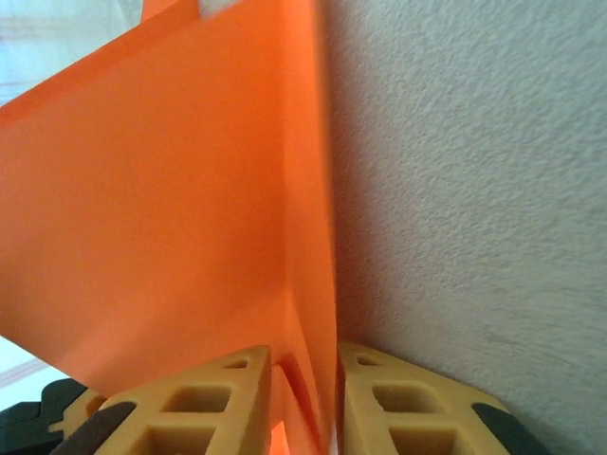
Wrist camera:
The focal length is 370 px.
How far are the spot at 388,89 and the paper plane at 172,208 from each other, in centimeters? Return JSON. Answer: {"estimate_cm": 6.4}
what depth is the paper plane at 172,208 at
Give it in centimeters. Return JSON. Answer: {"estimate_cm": 10.0}
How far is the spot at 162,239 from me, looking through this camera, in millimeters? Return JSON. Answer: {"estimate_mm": 104}
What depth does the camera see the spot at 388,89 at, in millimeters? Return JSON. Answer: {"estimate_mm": 62}
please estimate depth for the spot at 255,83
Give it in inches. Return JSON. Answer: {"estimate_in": 3.3}
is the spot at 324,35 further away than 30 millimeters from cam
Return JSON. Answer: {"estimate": true}
